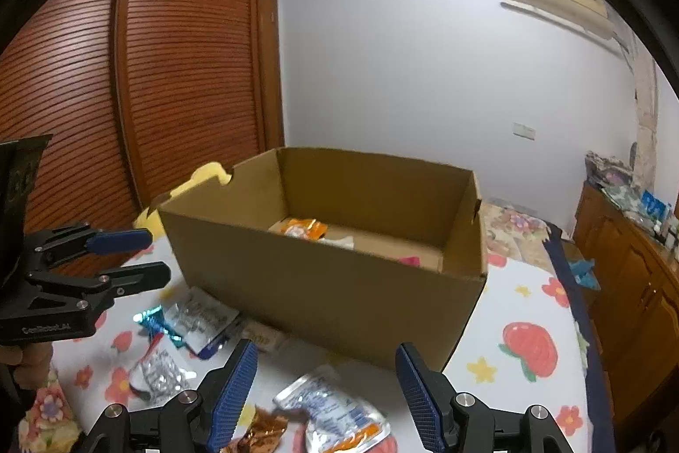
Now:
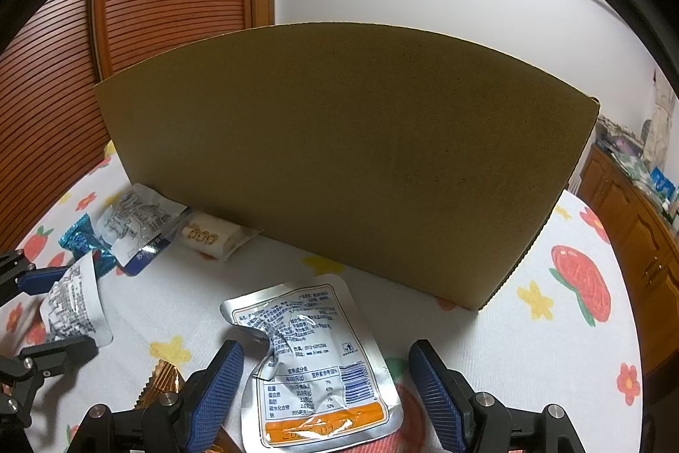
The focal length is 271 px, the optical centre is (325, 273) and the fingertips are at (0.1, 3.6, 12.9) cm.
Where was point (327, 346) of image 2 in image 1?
[337, 404]
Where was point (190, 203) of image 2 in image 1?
[240, 308]
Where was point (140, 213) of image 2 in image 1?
[205, 315]
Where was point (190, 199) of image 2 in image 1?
[240, 305]
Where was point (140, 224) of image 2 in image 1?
[206, 323]
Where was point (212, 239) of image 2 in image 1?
[265, 340]
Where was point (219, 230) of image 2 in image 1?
[268, 334]
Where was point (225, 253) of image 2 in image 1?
[275, 349]
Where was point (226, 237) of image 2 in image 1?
[275, 340]
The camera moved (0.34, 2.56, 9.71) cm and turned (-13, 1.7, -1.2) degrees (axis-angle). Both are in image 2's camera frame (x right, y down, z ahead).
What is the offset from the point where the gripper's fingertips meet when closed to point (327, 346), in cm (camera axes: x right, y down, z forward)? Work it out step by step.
In image 1: (337, 404)
Lens distortion: too large to triangulate
Depth ≈ 11.0 cm
Right of the camera = (x - centre x) * depth / focal length = (327 - 325) * 11.0 / 271 = 0.1 cm
Down from the camera = (y - centre y) * depth / focal length = (346 - 273) * 11.0 / 271 = 3.0 cm
From the fingertips = (right, down, depth) - fingertips = (0.1, 3.0, 11.0) - (0.1, 3.6, 12.9) = (0.0, -0.6, -1.9) cm
Between the fingers? maybe
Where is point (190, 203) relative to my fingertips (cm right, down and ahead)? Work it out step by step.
In image 1: (240, 308)
Lens distortion: too large to triangulate
Depth ≈ 17.4 cm
Right of the camera ≈ -9.8 cm
Down from the camera ≈ -5.1 cm
From the fingertips = (right, down, depth) - fingertips = (-9.8, -5.1, 17.4) - (0.1, 3.6, 12.9) = (-9.9, -8.7, 4.5) cm
Between the fingers? no
